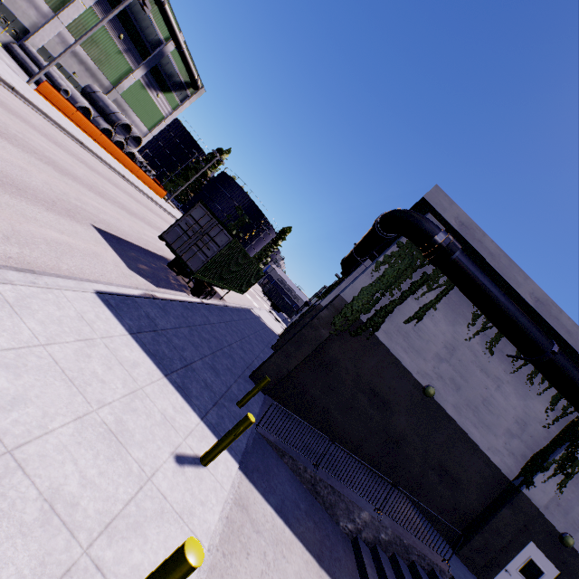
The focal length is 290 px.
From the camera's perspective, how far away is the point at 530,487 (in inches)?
430

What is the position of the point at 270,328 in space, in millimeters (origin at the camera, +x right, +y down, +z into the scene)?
(-1984, 4210, 30969)

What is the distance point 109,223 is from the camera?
12.6m

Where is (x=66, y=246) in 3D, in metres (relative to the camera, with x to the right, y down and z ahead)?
(-5.98, -1.15, 7.76)

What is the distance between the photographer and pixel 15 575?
7.66 feet

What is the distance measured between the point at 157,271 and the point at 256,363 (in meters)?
6.30

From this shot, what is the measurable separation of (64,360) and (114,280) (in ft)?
15.6

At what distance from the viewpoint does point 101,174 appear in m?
19.2

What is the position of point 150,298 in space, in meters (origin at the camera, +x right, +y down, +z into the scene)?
(-4.38, 0.27, 9.13)

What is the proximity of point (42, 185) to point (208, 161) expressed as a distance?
56.8 m

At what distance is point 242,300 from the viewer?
31.5 meters

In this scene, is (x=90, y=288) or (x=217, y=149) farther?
(x=217, y=149)

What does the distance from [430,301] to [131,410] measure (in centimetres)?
1124

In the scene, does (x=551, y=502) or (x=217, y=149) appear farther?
(x=217, y=149)

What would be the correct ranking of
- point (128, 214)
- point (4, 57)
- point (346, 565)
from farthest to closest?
point (4, 57) > point (128, 214) > point (346, 565)

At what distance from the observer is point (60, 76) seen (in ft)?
87.2

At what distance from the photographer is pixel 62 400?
12.7 feet

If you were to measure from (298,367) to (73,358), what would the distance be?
338 inches

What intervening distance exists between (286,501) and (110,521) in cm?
471

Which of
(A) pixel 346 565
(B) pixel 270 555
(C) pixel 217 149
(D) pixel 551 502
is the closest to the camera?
(B) pixel 270 555

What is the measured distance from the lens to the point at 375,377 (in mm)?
11883

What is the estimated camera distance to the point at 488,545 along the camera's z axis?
1080 cm
